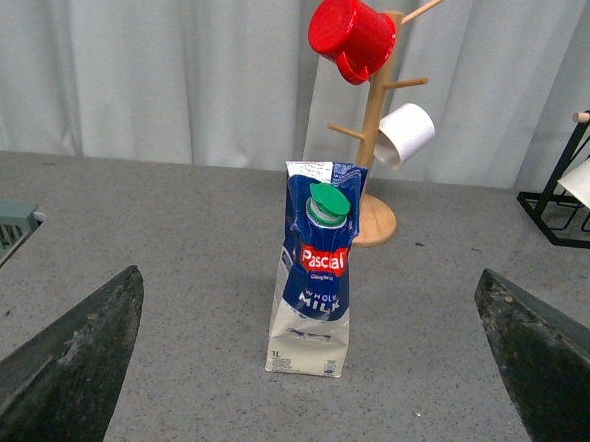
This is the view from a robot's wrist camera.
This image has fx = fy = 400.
Work out how much the end effector should move sideways and vertically to point at the red cup at (x=355, y=36). -> 3.1 inches right, 0.7 inches up
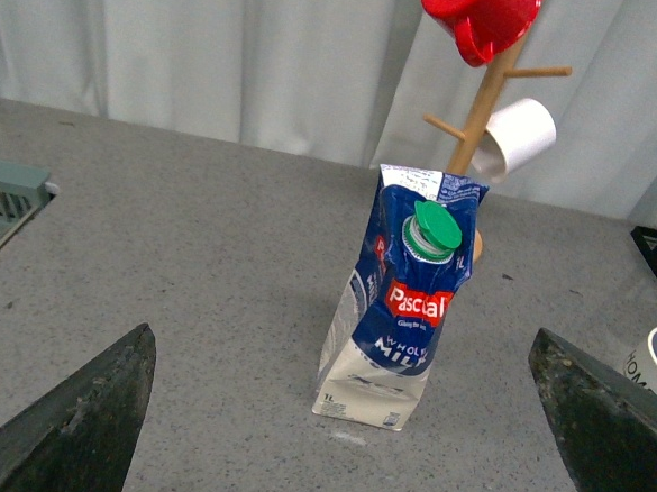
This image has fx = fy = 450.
Work out how much the end effector should move sideways and vertically to point at the red cup at (x=485, y=17). -> 5.4 inches right, 2.4 inches up
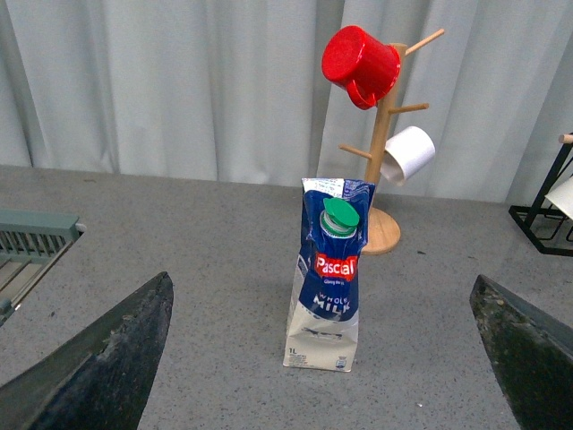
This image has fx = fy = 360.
Work out how much the end effector should move sideways and vertically to point at the red cup at (x=361, y=64). -> 3.0 inches right, 0.8 inches up
